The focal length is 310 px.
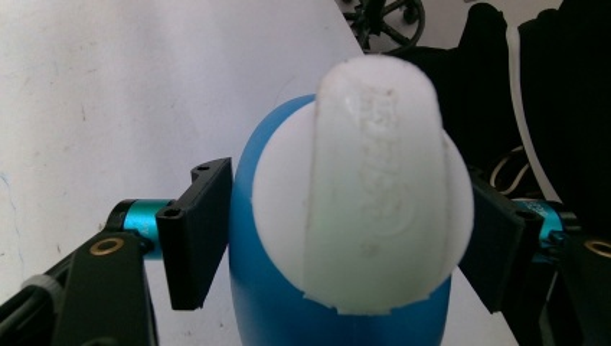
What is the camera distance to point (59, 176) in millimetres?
235

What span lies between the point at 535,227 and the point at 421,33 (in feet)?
2.854

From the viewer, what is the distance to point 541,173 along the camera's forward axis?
1.038ft

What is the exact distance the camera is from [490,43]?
14.47 inches

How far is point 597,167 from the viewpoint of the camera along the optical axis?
28.5 centimetres

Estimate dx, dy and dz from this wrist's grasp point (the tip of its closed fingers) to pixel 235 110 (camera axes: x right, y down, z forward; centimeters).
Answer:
(-6.6, -5.7, 14.1)

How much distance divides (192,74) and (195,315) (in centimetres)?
18.7

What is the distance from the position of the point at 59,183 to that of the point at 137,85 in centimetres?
9.6

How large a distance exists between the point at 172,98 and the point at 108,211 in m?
0.099

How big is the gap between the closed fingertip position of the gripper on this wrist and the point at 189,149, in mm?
166

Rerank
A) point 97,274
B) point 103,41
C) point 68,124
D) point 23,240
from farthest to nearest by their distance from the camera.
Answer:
point 103,41, point 68,124, point 23,240, point 97,274

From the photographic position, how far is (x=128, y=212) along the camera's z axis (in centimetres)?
8.5

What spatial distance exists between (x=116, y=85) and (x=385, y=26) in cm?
69.6

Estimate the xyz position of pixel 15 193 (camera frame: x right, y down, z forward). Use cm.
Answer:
(-21.6, 1.6, 23.1)

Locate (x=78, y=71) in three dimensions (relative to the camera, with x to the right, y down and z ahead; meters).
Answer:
(-0.190, -0.085, 0.260)

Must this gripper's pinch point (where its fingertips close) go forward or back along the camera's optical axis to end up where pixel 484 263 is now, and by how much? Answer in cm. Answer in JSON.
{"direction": "back", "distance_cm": 2.6}

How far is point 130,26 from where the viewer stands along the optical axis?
274 mm

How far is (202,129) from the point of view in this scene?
24.8cm

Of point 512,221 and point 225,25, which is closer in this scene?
point 512,221

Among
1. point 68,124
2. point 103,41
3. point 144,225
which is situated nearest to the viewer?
point 144,225

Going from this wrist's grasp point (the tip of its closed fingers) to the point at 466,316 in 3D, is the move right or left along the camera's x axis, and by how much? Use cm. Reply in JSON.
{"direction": "right", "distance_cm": 10.1}

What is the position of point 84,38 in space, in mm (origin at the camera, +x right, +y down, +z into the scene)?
(-191, -117, 269)

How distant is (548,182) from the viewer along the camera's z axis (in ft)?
1.028

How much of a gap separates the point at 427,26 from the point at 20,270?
1004 mm

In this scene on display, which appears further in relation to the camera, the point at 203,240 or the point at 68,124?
the point at 68,124

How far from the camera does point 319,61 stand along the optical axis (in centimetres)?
26.7

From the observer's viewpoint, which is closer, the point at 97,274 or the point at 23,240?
the point at 97,274
